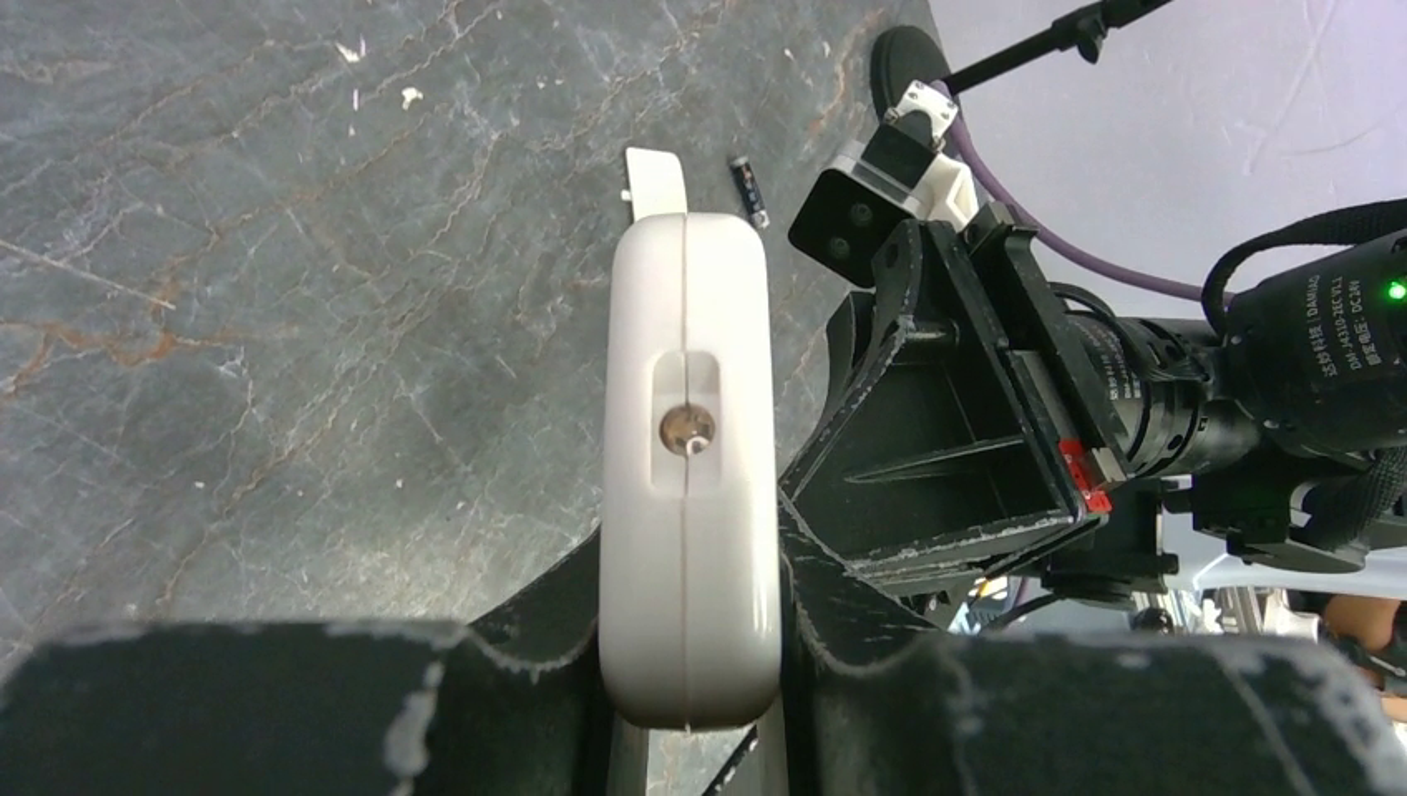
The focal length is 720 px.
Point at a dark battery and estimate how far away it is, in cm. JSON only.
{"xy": [745, 178], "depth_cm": 41.7}
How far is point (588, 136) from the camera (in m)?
0.346
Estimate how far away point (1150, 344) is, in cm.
22.4
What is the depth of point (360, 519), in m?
0.260
